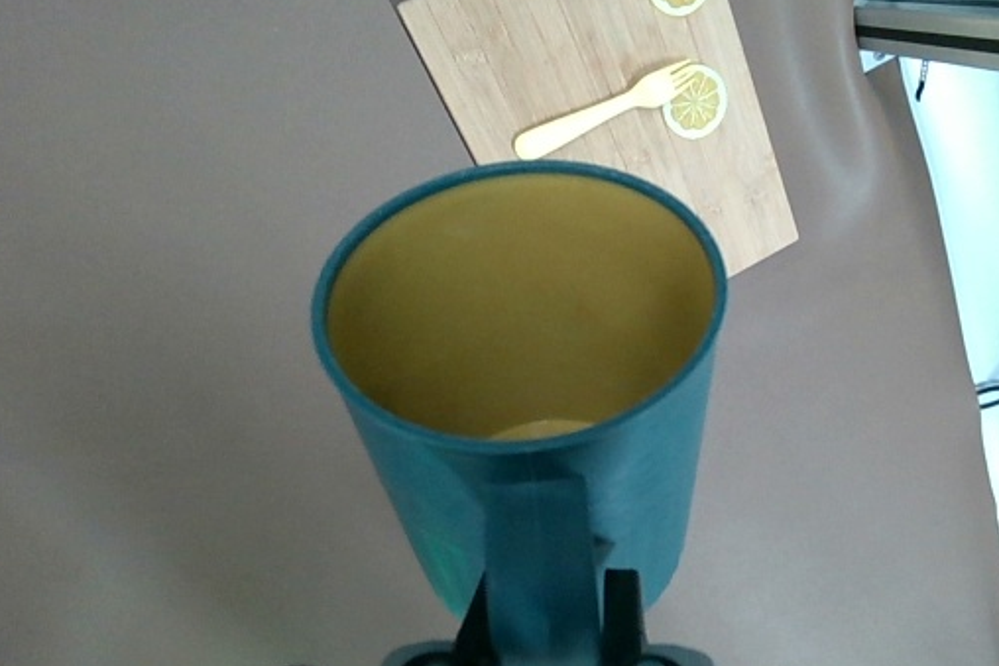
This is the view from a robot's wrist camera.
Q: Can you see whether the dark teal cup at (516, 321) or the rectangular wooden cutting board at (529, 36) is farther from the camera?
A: the rectangular wooden cutting board
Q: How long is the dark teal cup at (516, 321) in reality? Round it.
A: roughly 11 cm
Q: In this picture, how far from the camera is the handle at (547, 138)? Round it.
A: roughly 60 cm
